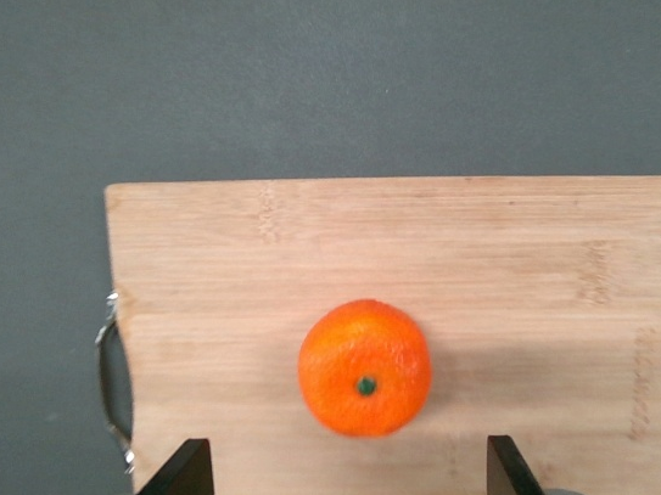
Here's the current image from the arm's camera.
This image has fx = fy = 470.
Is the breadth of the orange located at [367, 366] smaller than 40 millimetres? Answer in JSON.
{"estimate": false}
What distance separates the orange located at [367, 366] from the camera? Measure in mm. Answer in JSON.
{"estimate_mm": 219}
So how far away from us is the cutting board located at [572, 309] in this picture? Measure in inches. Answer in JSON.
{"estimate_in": 10.5}
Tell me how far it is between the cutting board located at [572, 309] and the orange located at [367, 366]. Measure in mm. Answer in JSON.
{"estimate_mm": 126}
